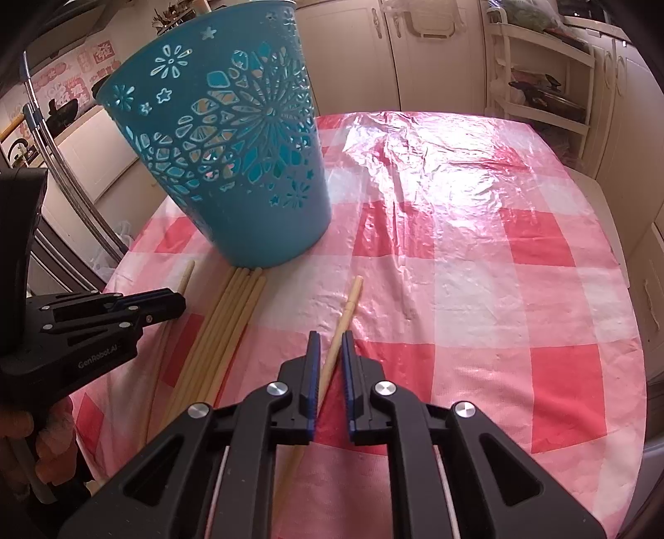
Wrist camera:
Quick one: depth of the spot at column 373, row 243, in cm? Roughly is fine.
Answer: About 17 cm
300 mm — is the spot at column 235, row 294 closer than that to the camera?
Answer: Yes
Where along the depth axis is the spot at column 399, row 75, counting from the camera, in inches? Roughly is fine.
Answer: About 29 in
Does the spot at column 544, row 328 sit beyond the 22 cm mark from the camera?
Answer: No
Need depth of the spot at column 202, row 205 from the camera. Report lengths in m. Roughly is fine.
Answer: About 0.13 m
